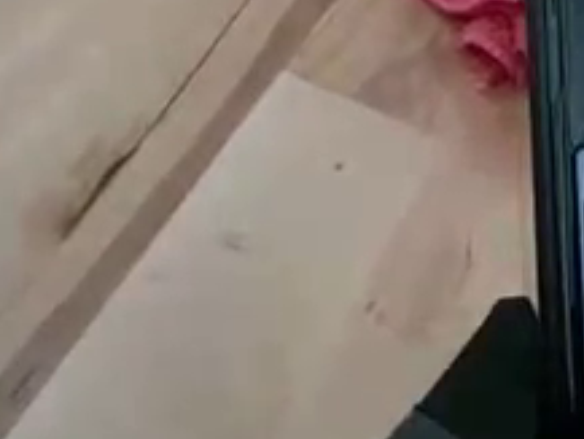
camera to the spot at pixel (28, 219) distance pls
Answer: About 22.5 cm.
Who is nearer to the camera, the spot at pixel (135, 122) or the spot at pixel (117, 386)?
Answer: The spot at pixel (117, 386).
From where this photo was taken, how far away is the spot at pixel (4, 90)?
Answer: About 24.5 cm.
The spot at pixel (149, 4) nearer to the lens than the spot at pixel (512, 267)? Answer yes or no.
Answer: No.
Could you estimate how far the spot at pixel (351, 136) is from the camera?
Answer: About 23.3 cm.
